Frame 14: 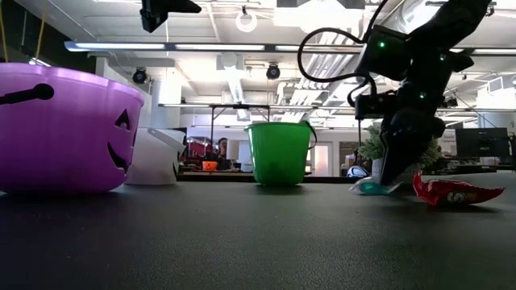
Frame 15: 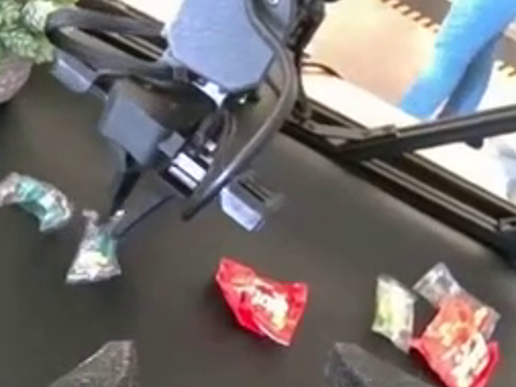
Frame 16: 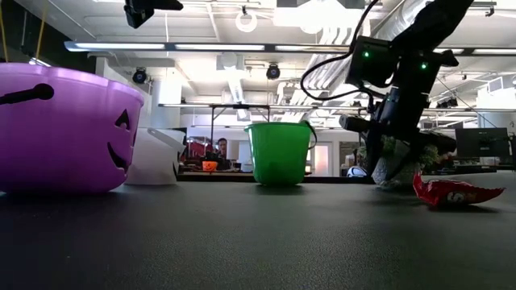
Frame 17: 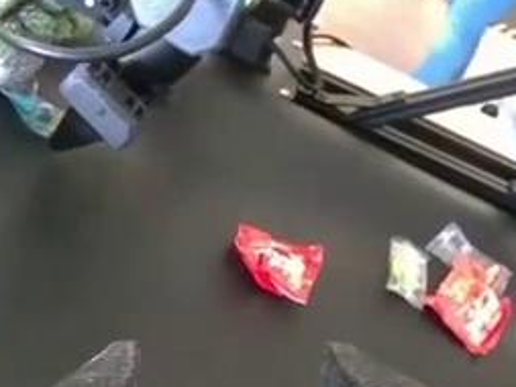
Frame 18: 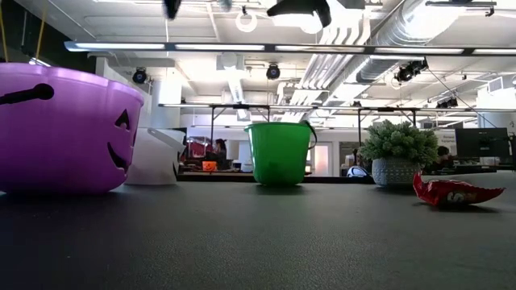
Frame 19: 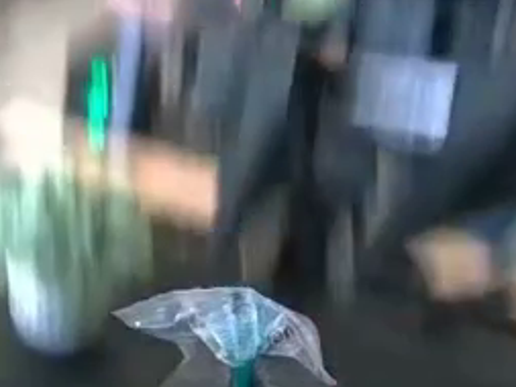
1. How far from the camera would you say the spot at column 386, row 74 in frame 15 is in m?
3.047 m
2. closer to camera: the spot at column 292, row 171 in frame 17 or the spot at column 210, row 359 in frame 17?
The spot at column 210, row 359 in frame 17
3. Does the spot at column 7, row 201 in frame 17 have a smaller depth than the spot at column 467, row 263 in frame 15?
Yes
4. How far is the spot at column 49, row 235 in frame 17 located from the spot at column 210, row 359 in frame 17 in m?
0.148 m
